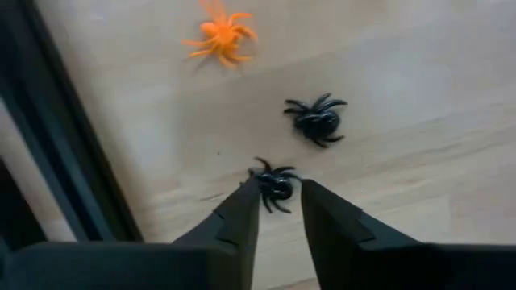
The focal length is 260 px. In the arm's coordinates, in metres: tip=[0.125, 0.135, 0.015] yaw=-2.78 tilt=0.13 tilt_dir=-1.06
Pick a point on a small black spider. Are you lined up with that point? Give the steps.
Small black spider: pixel (275, 184)
Spot straight below the gripper: (280, 174)
Gap right in the image ≈ -0.003 m
Gap up in the image ≈ -0.005 m
Image right, in the arm's axes = (cos(yaw), sin(yaw)) = (cos(-2.78), sin(-2.78)) = (-0.935, -0.354)
Image up, in the arm's axes = (-sin(yaw), cos(yaw)) = (0.354, -0.935)
Move = gap right × image right + gap up × image up = -0.003 × (-0.935, -0.354) + (-0.005) × (0.354, -0.935) = (0.001, 0.006) m
Goal = tip + move = (0.125, 0.135) + (0.001, 0.006) = (0.126, 0.141) m
Length of the move = √(0.001² + 0.006²) = 0.006 m
Lined up (within 0.02 m)? 0.006 < 0.02, so yes
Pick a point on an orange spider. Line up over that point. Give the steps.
Orange spider: pixel (221, 36)
Spot straight below the gripper: (280, 174)
Gap right in the image ≈ -0.027 m
Gap up in the image ≈ 0.066 m
Image right, in the arm's axes = (cos(yaw), sin(yaw)) = (cos(-2.78), sin(-2.78)) = (-0.935, -0.354)
Image up, in the arm's axes = (-sin(yaw), cos(yaw)) = (0.354, -0.935)
Move = gap right × image right + gap up × image up = -0.027 × (-0.935, -0.354) + 0.066 × (0.354, -0.935) = (0.049, -0.052) m
Goal = tip + move = (0.125, 0.135) + (0.049, -0.052) = (0.174, 0.083) m
Length of the move = √(0.049² + (-0.052)²) = 0.071 m
Lined up to begin with (within 0.02 m)? 0.071 ≥ 0.02, so no
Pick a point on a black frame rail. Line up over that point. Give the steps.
Black frame rail: pixel (65, 153)
Spot straight below the gripper: (280, 174)
Gap right in the image ≈ -0.099 m
Gap up in the image ≈ 0.014 m
Image right, in the arm's axes = (cos(yaw), sin(yaw)) = (cos(-2.78), sin(-2.78)) = (-0.935, -0.354)
Image up, in the arm's axes = (-sin(yaw), cos(yaw)) = (0.354, -0.935)
Move = gap right × image right + gap up × image up = -0.099 × (-0.935, -0.354) + 0.014 × (0.354, -0.935) = (0.098, 0.022) m
Goal = tip + move = (0.125, 0.135) + (0.098, 0.022) = (0.223, 0.157) m
Length of the move = √(0.098² + 0.022²) = 0.100 m
Lined up to begin with (within 0.02 m)? 0.100 ≥ 0.02, so no
